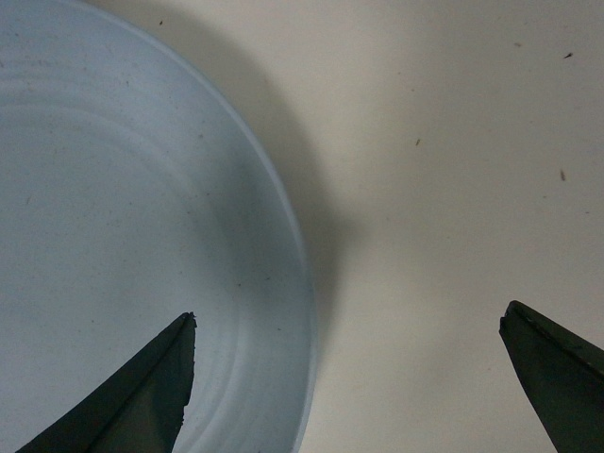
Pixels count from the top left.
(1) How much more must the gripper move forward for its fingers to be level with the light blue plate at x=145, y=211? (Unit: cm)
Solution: 4.9 centimeters
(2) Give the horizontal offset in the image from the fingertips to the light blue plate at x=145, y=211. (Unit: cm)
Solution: left 6.7 centimeters
